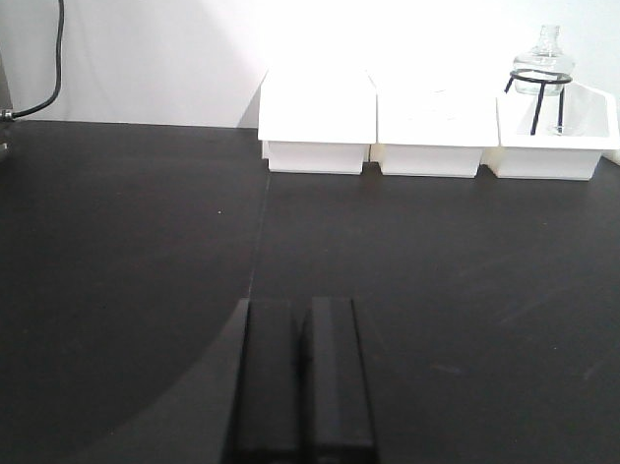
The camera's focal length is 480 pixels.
Q: Estimate depth: the spot at column 523, row 401.
A: around 334 mm
Q: Is the spot at column 77, row 48 set back farther from the camera than the spot at column 595, row 196?
A: yes
Q: What depth does the camera see the spot at column 46, row 37 at?
A: around 777 mm
Q: How much further away from here is the spot at column 73, row 239 than the spot at column 86, row 391?
A: around 168 mm
Q: Give me the depth of the spot at column 133, row 245.
A: around 488 mm
